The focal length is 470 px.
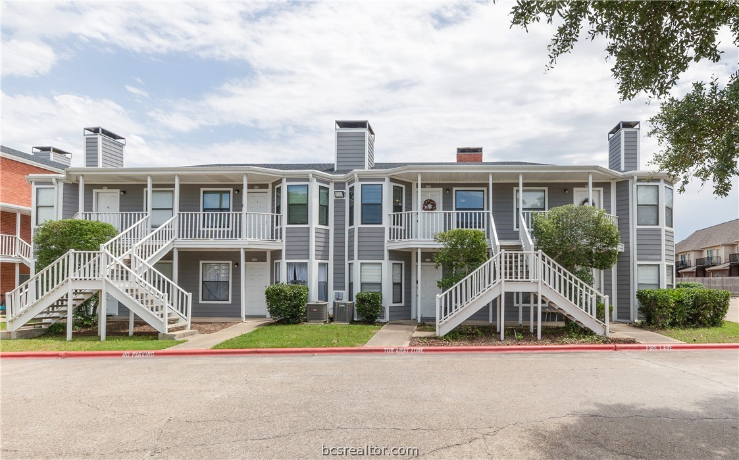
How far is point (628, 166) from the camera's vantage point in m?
17.8

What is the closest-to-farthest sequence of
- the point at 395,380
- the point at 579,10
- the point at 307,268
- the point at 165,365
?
the point at 579,10 < the point at 395,380 < the point at 165,365 < the point at 307,268

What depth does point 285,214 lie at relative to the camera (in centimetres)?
1736

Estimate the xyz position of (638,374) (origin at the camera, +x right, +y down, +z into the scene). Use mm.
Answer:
(4935, 2654, 8578)

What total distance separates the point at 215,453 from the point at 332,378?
3.56 metres

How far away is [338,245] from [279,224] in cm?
238

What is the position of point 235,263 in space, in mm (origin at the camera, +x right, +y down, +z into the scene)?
(-5220, 1311, 18281)

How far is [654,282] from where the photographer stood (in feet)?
54.6

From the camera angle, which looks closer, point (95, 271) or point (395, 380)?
point (395, 380)

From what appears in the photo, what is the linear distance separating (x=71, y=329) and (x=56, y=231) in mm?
3202

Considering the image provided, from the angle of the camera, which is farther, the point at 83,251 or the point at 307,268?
the point at 307,268

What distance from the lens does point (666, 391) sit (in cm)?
731

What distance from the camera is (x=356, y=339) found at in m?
12.3

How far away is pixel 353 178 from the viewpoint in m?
17.5

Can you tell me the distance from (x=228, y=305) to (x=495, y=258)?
1056 cm

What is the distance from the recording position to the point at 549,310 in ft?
52.6

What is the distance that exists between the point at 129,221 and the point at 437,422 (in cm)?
1551

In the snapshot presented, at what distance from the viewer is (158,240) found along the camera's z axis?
52.8 ft

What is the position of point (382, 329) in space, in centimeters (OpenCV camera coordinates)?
(39, 307, 1447)

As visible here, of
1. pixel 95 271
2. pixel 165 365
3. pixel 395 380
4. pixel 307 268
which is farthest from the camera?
pixel 307 268

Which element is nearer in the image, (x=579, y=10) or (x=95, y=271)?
(x=579, y=10)

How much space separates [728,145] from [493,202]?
11.8 meters

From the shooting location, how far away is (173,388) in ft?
25.1
